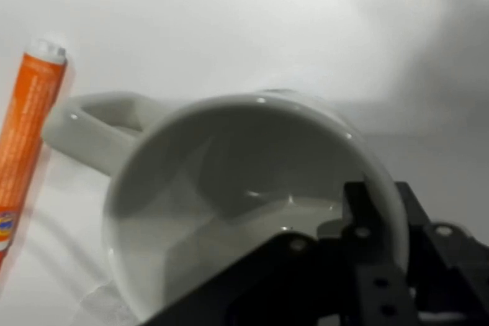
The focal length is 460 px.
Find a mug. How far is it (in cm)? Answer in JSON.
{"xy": [257, 155], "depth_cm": 21.5}
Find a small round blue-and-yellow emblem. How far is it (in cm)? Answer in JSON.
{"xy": [5, 223], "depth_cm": 22.1}
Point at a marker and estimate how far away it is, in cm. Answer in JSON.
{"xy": [16, 168], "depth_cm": 21.5}
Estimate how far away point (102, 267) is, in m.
0.241
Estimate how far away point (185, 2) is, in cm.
21.2
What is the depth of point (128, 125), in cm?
22.0
